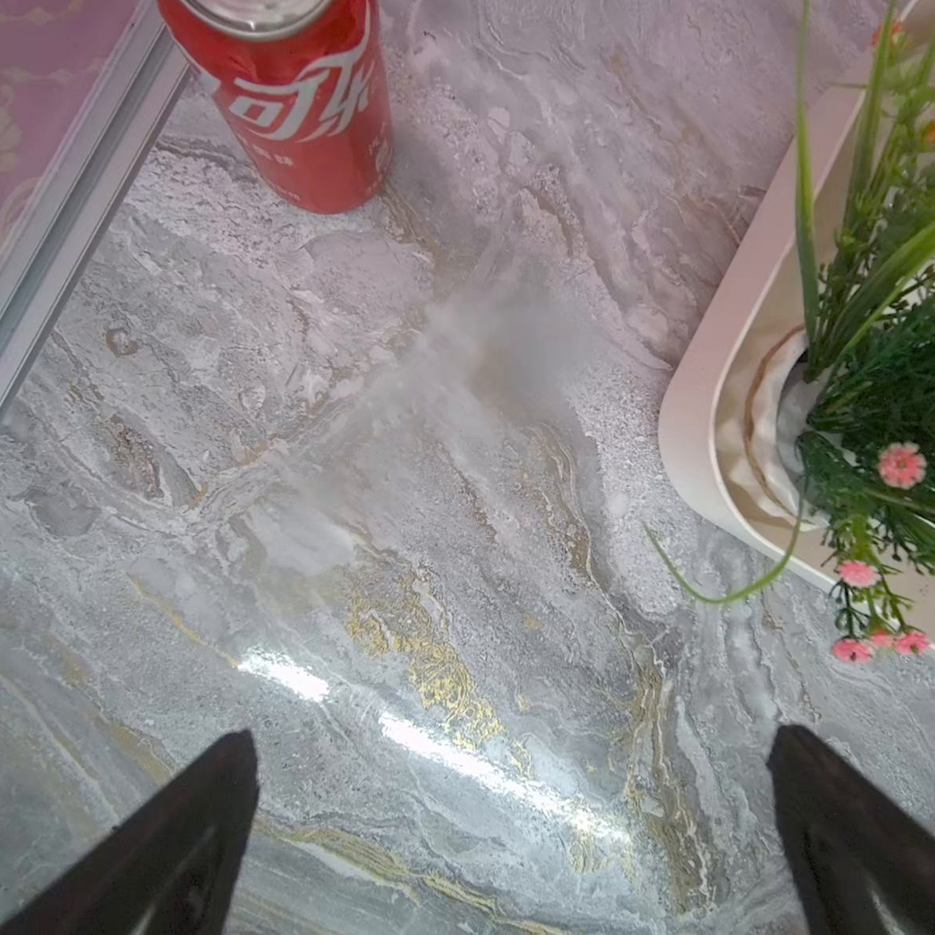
Measured from the fingertips in the gripper frame, the can near (305,111) lies 68 millimeters to the left, 103 millimeters up and 138 millimeters forward.
